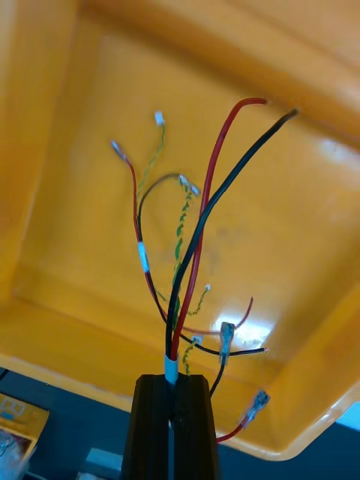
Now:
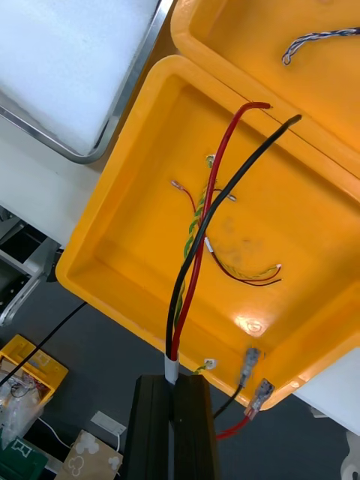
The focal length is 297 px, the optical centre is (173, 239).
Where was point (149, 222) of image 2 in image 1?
[80, 230]
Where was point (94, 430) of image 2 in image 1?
[92, 469]
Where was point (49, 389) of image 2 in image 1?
[30, 441]
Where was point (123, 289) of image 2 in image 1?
[64, 333]
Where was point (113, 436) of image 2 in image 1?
[114, 470]
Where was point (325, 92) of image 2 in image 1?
out of view
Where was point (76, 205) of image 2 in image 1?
out of view
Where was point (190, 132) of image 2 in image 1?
[109, 79]
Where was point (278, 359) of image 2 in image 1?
[294, 380]
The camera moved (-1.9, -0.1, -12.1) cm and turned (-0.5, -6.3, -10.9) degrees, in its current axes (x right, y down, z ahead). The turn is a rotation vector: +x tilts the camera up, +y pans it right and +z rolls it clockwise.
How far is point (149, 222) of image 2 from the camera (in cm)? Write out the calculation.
Same point in image 1: (80, 230)
Lens distortion: small
Corrected for the turn = (80, 230) rotated by (0.5, 6.3, 10.9) degrees = (118, 214)
Shift in x = 118 - 149 = -31 px
Pixels from centre = 118 - 173 = -55 px
Depth = (focal length * move right - pixels from centre * move ahead) / shift = (297 * (-1.9) - (-55) * (-12.1)) / (-31) = (-564.3 - 665.5) / (-31) = -1229.8 / (-31) = 39.7 cm
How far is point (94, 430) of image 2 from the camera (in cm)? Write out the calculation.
Same point in image 1: (92, 469)
Lens distortion: too large to triangulate
Estimated depth: about 203.5 cm
